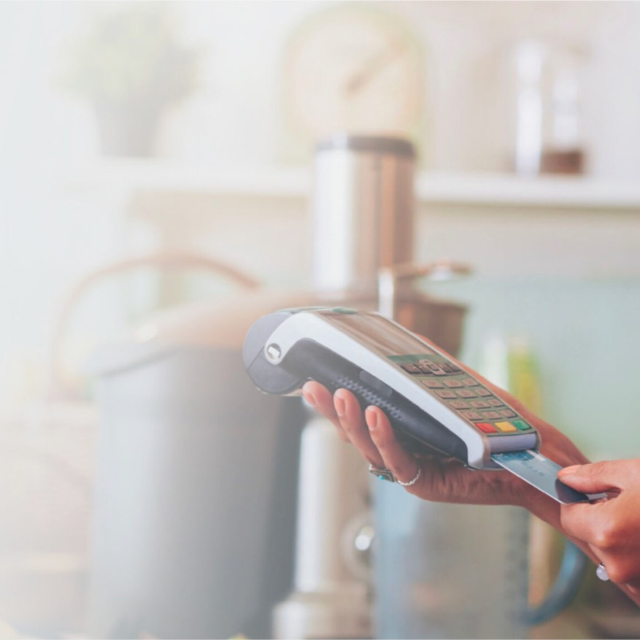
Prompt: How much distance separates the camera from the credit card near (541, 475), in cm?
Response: The depth is 59.3 cm.

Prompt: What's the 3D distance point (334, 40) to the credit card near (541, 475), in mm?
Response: Around 1021 mm.

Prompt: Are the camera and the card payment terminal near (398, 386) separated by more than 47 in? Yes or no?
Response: No

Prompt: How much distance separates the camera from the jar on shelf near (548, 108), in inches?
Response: Around 61.3 in.

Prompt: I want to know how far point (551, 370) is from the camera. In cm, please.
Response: 165.3 cm or so.

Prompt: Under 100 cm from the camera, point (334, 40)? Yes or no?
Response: No

